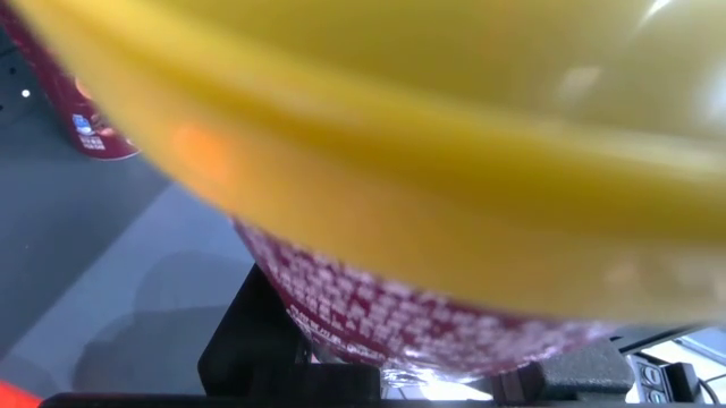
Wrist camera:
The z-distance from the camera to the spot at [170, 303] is twenty-seven centimetres.
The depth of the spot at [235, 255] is thirty-one centimetres.
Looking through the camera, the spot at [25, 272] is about twenty-six centimetres away.
